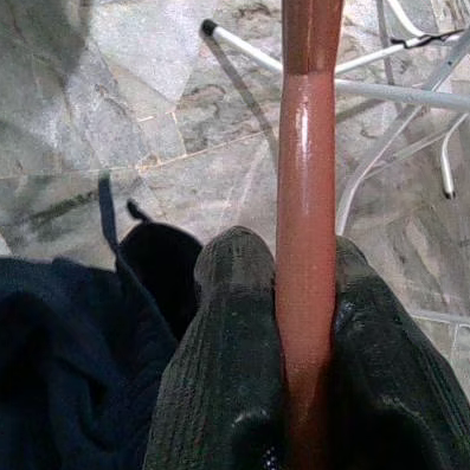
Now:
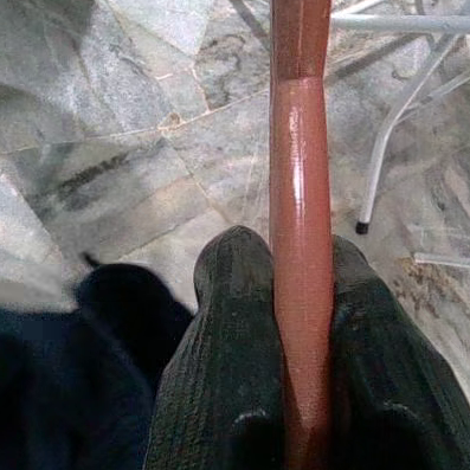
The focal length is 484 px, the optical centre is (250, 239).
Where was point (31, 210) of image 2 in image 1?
[2, 238]
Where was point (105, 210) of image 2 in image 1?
[77, 243]
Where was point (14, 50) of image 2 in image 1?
[1, 82]
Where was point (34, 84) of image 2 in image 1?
[18, 116]
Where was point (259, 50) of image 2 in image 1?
[238, 101]
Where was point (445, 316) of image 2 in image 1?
hidden
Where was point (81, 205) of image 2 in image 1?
[52, 236]
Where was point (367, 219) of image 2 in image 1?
hidden
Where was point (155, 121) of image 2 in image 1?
[133, 160]
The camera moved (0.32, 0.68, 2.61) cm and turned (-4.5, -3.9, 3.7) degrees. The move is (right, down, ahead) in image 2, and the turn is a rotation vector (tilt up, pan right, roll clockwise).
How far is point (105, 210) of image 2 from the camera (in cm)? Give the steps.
Match in image 1: (77, 243)
Lens distortion: small
With the camera's turn undone = (77, 243) rotated by (4.5, 3.9, -3.7) degrees = (112, 215)
Parallax in x = 112 - 105 = 7 px, too small to triangulate
Estimated depth ~ 79.5 cm
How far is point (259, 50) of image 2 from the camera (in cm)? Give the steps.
Match in image 1: (238, 101)
Lens distortion: small
With the camera's turn undone = (238, 101) rotated by (4.5, 3.9, -3.7) degrees = (261, 59)
Parallax in y = 59 - 50 = 9 px, too small to triangulate
Estimated depth ~ 92.6 cm
